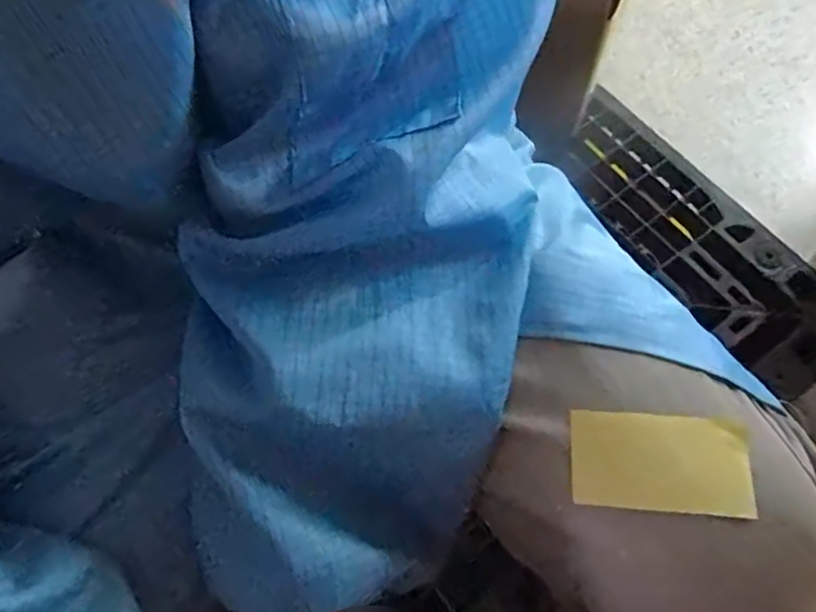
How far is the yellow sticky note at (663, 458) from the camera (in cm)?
25.4
